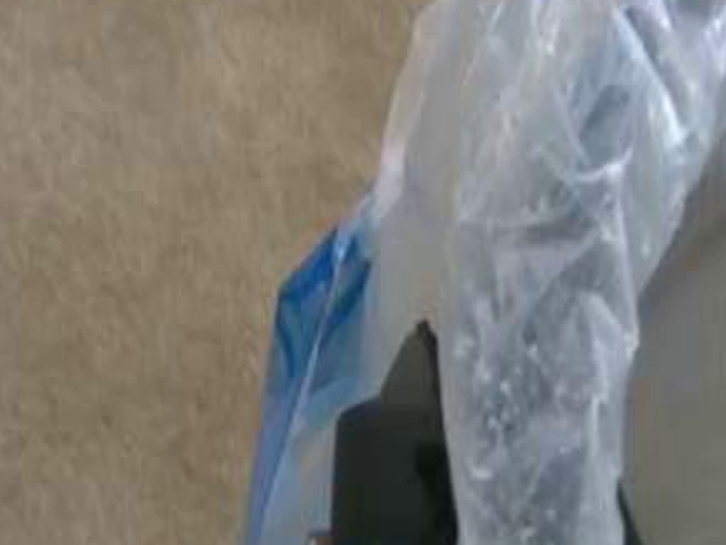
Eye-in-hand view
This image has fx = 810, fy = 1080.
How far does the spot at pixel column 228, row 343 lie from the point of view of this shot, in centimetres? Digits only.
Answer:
42.9
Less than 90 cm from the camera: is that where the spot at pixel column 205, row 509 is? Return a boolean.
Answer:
true
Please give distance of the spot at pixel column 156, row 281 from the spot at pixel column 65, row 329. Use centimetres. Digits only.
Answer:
5.0
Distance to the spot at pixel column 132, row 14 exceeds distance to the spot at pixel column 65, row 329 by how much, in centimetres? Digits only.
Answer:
8.0
